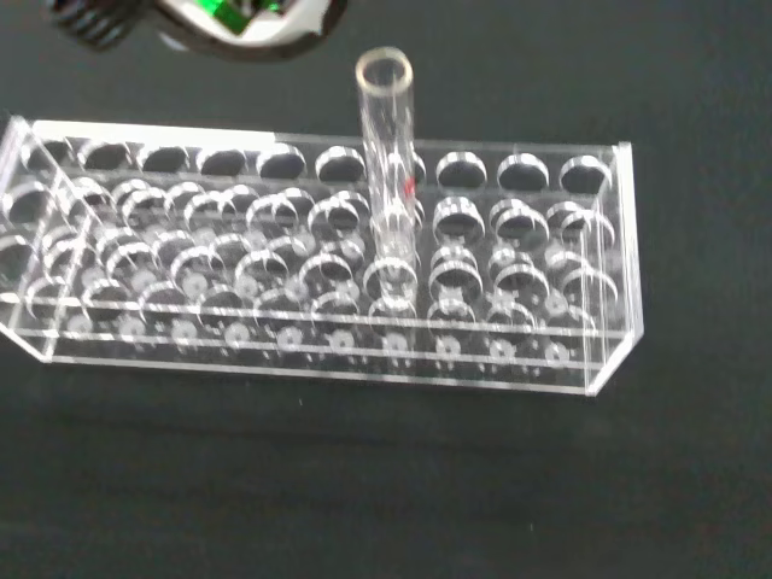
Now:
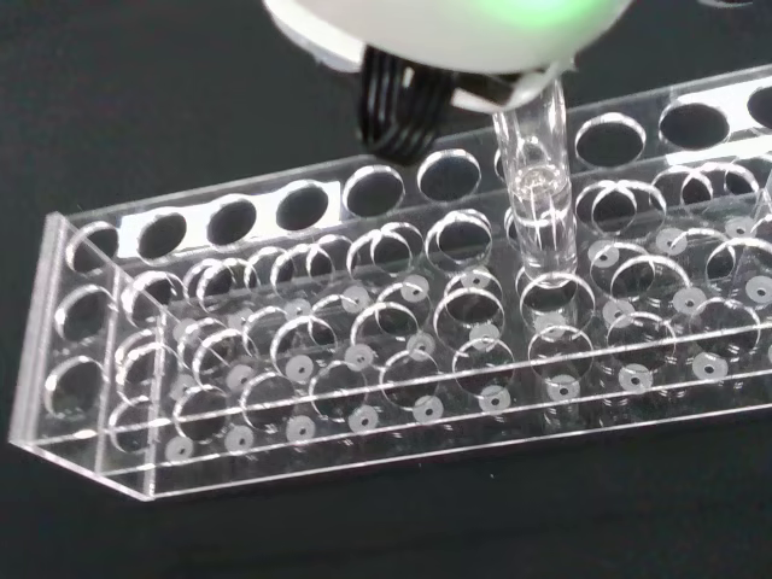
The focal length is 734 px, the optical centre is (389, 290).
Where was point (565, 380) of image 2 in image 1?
[397, 338]
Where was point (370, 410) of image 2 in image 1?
[244, 330]
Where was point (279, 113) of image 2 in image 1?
[225, 64]
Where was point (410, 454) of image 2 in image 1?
[271, 370]
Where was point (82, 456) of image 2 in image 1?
[2, 314]
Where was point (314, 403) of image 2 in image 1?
[198, 315]
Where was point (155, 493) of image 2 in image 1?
[52, 357]
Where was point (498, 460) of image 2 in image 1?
[332, 387]
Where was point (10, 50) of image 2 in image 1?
out of view
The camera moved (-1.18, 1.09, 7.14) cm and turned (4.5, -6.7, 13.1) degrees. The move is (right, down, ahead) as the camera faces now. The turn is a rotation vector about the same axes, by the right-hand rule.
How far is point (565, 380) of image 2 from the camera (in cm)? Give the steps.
Match in image 1: (397, 338)
Lens distortion: small
Corrected for the turn = (397, 338) rotated by (-4.5, 6.7, -13.1) degrees = (501, 384)
Shift in x = 501 − 565 = -64 px
Pixels from centre = 501 − 389 = 112 px
Depth = (focal length × move right − pixels from centre × move ahead) / shift = (734 × (-1.18) − 112 × 7.14) / (-64) = (-866.12 − 799.68) / (-64) = -1665.8 / (-64) = 26.0 cm
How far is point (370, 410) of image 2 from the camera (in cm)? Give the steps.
Match in image 1: (244, 330)
Lens distortion: small
Corrected for the turn = (244, 330) rotated by (-4.5, 6.7, -13.1) degrees = (349, 409)
Shift in x = 349 − 370 = -21 px
Pixels from centre = 349 − 389 = -40 px
Depth = (focal length × move right − pixels from centre × move ahead) / shift = (734 × (-1.18) − (-40) × 7.14) / (-21) = (-866.12 − (-285.6)) / (-21) = -580.52 / (-21) = 27.6 cm
